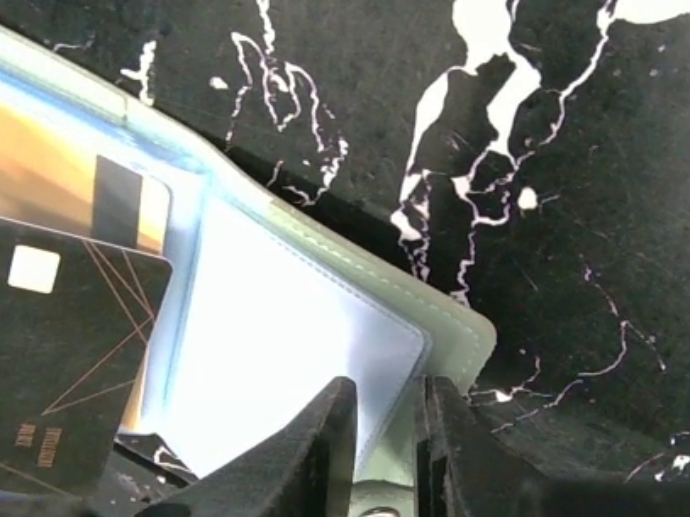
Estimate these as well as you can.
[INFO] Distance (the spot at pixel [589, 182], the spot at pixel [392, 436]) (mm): 75
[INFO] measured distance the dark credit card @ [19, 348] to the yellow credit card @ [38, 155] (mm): 46
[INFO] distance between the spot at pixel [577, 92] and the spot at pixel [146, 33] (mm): 94
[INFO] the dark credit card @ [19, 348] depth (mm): 163
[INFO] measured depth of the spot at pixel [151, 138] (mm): 162
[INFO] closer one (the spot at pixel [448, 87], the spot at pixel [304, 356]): spot at pixel [448, 87]
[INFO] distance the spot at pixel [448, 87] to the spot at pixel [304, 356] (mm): 70
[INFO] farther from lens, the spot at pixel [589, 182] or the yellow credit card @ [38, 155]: yellow credit card @ [38, 155]
